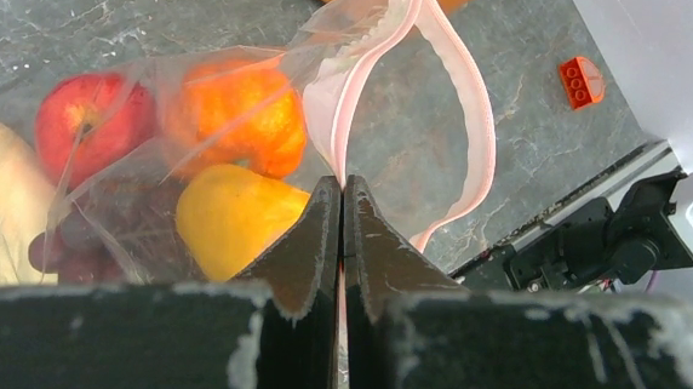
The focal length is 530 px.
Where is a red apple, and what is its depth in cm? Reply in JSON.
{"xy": [101, 109], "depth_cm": 30.6}
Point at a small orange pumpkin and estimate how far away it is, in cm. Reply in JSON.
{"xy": [253, 119], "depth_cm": 26.7}
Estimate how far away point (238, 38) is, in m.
0.472
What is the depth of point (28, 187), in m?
0.298
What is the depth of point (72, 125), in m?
0.304
